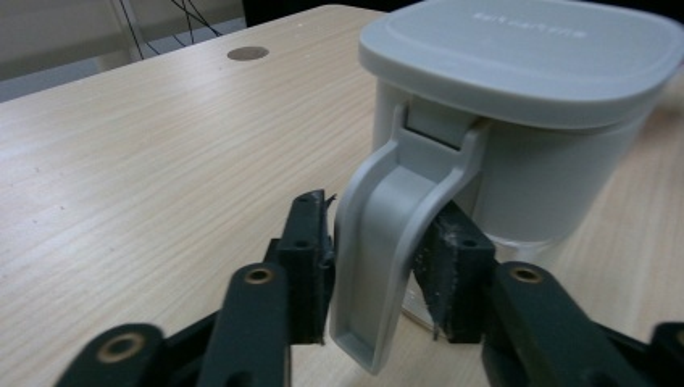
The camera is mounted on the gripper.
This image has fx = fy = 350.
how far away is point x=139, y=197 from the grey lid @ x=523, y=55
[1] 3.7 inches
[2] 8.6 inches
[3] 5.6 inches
2
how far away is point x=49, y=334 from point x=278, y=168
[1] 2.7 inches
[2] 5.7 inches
2
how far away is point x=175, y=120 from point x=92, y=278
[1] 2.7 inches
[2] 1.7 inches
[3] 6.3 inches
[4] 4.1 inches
3
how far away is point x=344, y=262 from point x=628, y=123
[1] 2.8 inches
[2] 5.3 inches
1
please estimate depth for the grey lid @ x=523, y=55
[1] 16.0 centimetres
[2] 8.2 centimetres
2
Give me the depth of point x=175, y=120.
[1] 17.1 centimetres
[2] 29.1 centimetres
2
